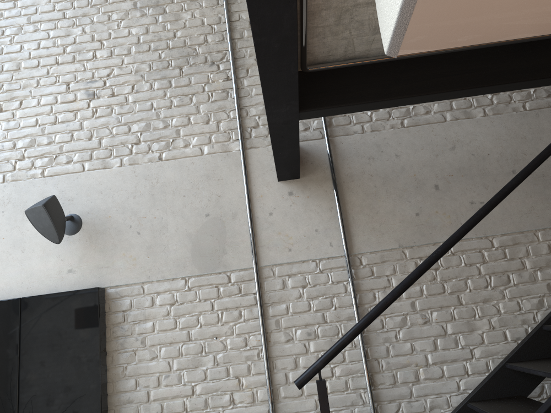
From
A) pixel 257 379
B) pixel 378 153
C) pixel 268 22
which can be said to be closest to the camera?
pixel 268 22

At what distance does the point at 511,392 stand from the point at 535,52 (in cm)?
174

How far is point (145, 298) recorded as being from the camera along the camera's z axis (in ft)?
10.1

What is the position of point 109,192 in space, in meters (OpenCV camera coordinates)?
(-1.10, -0.09, 3.23)

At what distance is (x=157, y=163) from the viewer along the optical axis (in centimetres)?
325

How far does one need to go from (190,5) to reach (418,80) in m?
2.07

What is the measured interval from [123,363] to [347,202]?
1.68m

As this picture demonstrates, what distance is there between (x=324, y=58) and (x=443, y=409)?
2077 millimetres

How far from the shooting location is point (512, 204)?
3069mm

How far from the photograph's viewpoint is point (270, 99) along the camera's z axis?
1.99 metres

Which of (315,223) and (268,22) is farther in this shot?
(315,223)

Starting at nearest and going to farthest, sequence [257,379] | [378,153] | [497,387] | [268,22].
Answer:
1. [268,22]
2. [497,387]
3. [257,379]
4. [378,153]

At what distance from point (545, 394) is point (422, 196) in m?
1.30

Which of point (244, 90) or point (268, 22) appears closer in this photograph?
point (268, 22)

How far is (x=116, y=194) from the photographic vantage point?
10.6 feet

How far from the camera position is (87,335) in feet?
9.64

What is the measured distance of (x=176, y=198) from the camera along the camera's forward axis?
319cm

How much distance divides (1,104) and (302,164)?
7.14 ft

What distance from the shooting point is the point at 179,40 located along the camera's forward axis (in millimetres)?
3464

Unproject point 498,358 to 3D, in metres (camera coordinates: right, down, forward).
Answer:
(1.29, 0.88, 2.88)

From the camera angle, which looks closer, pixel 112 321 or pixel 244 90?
pixel 112 321

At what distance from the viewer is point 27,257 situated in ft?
10.4

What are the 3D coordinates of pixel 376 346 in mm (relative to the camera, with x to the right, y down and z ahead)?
(596, 824, 2934)
